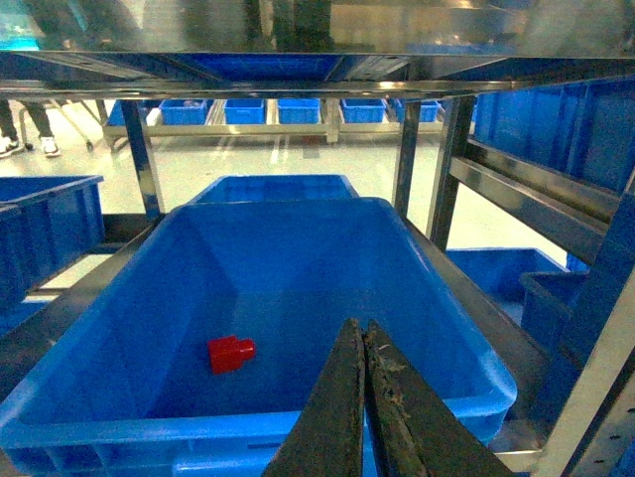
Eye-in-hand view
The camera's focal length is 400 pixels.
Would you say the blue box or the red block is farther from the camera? the red block
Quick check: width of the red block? 60 millimeters
